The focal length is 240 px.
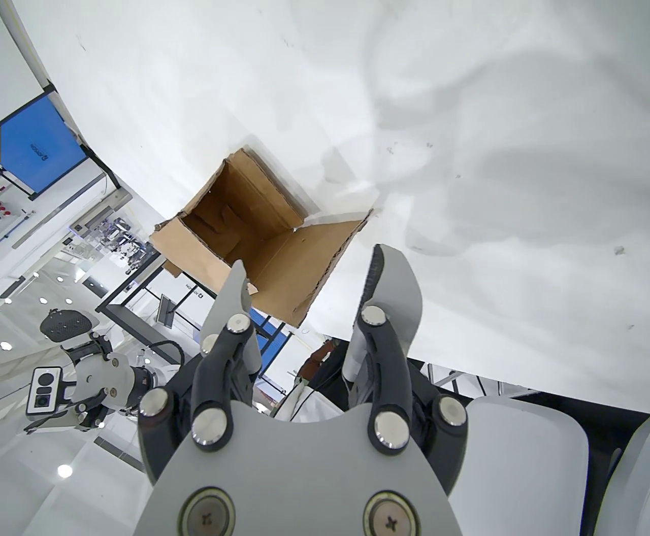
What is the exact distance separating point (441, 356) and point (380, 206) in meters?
0.19

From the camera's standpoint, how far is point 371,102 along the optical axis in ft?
0.31

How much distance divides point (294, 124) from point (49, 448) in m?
5.00

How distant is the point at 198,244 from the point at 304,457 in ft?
0.43

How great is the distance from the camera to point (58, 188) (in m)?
3.43

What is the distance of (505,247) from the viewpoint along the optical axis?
0.348 feet

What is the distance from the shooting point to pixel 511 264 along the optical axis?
11.1 cm

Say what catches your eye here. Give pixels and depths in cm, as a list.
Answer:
- carton (244,223): 22.8 cm

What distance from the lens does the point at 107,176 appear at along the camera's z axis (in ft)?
12.44

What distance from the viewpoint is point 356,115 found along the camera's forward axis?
0.10m

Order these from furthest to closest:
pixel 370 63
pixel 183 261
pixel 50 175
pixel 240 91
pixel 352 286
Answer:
pixel 50 175 > pixel 352 286 > pixel 183 261 > pixel 240 91 > pixel 370 63

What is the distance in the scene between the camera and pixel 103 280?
441.3 centimetres

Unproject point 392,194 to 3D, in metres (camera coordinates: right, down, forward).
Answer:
(0.043, -0.034, 0.124)

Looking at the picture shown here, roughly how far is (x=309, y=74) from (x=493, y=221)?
10.2 centimetres

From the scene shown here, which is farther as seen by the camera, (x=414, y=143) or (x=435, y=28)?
(x=414, y=143)

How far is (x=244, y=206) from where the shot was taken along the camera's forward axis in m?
0.21

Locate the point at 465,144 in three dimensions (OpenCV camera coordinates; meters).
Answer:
(0.058, -0.043, 0.085)

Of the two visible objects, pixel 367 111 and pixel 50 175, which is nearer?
pixel 367 111
